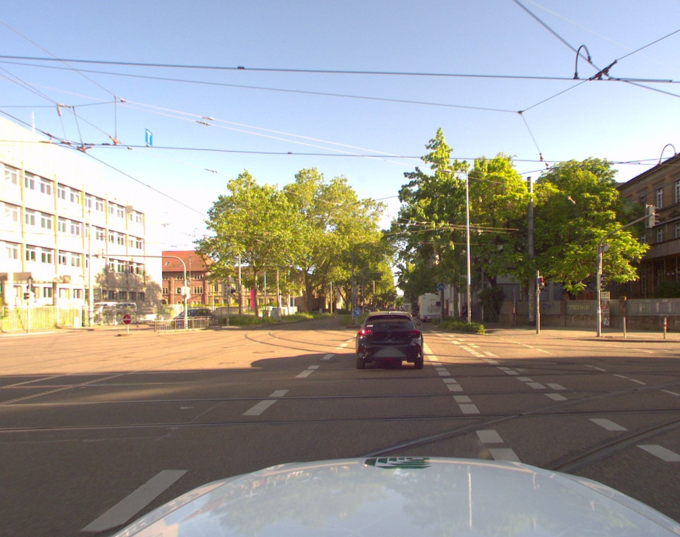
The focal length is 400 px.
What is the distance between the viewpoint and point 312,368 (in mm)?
10260

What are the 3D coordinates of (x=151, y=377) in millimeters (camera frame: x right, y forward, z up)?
(-4381, 9920, -2601)

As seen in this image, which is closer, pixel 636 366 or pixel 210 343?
pixel 636 366

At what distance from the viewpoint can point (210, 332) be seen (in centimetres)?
2890

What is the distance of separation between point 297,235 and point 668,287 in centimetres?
3418

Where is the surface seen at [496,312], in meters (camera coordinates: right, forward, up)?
(12.91, 31.07, -3.56)

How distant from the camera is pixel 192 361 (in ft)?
42.1

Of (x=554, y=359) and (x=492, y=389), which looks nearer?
(x=492, y=389)

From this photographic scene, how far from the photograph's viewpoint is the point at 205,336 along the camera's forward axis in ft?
85.2

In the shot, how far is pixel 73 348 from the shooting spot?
63.7ft

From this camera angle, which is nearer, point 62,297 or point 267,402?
point 267,402

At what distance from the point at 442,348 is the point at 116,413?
10.1 meters

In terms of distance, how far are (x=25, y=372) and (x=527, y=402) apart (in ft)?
42.6

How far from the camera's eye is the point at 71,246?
63.9 metres

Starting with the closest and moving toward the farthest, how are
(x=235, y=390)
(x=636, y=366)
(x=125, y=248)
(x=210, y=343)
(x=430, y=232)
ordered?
(x=235, y=390), (x=636, y=366), (x=210, y=343), (x=430, y=232), (x=125, y=248)

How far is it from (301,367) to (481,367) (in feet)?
15.1

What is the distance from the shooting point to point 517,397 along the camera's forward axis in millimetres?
6115

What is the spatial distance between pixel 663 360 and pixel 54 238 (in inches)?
2758

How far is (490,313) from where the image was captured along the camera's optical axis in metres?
31.9

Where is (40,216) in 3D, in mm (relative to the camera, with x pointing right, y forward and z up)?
(-39262, 59943, 6457)

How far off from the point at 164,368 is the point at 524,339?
14.1 m

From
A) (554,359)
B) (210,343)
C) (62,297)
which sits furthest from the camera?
(62,297)

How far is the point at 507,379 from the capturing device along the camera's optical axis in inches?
299
